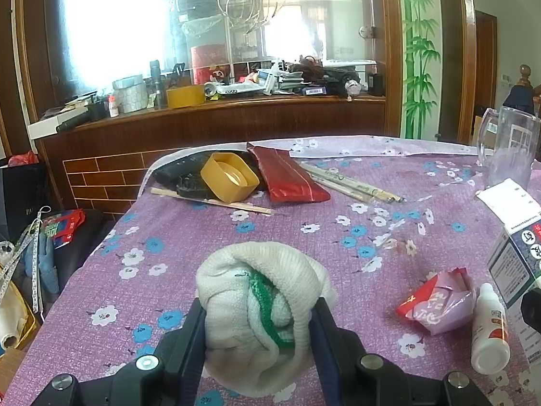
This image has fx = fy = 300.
If the crumpled pink-and-red wrapper @ (440, 302) and the green strip @ (265, 307) were packed into a tray keeping their left-to-right order from the photo, which end would the green strip @ (265, 307) go in, left or right?
A. left B. right
A
If someone named the wrong side of the green strip @ (265, 307) for the crumpled pink-and-red wrapper @ (440, 302) from the camera's view, which side would a correction say: right or left?
A. left B. right
B
The small white bottle @ (489, 331) would fall on which page of a book spread, left or right, if the image is printed as-is?
A. left B. right
B
If the small white bottle @ (489, 331) were moved to exactly where the green strip @ (265, 307) is, would it look bigger in the photo?
A. yes B. no
A
